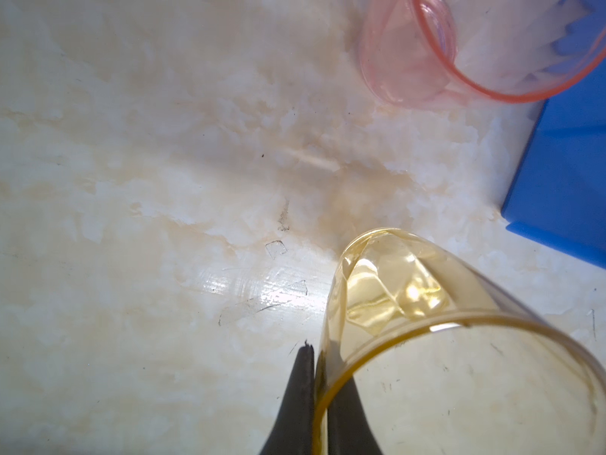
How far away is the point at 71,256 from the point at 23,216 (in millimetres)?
34

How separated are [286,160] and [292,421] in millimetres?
136

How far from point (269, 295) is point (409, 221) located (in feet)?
0.381

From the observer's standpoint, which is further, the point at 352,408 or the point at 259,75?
the point at 259,75

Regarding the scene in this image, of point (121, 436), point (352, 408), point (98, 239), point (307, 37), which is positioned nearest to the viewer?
point (352, 408)

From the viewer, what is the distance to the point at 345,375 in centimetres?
7.8

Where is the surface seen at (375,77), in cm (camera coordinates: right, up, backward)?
(4.7, 9.0, -15.9)

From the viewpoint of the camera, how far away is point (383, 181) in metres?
0.176

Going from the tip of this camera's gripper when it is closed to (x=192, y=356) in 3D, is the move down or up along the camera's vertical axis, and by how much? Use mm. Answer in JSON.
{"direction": "down", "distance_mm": 44}

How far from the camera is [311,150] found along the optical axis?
168mm

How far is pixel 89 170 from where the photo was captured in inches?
6.44

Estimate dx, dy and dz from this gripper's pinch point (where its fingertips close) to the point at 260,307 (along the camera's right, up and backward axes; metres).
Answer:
(-0.036, -0.008, -0.099)

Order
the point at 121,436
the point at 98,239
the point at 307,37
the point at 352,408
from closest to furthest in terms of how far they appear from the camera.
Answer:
the point at 352,408
the point at 307,37
the point at 98,239
the point at 121,436

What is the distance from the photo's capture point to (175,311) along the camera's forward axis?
191mm

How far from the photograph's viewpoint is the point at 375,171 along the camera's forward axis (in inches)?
6.86

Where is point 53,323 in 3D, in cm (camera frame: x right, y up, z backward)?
(-17.0, -6.1, -18.7)

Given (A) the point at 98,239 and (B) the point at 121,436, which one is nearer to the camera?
(A) the point at 98,239

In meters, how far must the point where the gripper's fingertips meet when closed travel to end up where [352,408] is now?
0.031

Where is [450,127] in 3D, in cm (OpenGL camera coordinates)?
(10.3, 6.5, -16.9)

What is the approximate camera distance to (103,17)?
14.4cm

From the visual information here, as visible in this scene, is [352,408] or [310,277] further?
[310,277]

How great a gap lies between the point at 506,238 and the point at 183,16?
26.4 centimetres

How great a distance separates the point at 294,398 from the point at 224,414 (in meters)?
0.187

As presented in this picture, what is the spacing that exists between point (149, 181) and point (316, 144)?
0.110m

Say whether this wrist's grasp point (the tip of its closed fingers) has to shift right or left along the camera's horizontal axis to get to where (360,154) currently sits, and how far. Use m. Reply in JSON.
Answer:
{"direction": "right", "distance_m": 0.035}

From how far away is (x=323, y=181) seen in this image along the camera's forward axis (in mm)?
174

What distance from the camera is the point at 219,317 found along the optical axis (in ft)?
0.639
